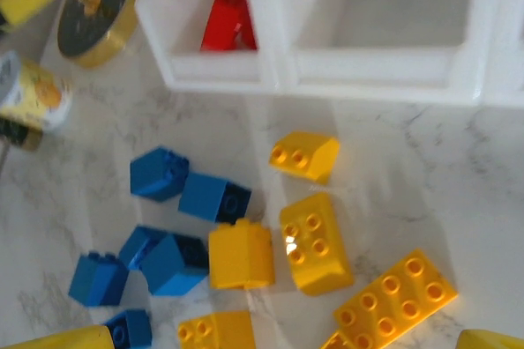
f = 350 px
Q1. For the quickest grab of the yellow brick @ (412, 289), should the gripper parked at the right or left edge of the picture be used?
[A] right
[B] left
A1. [A] right

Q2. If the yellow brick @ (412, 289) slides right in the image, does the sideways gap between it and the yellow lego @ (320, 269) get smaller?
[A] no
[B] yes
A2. [A] no

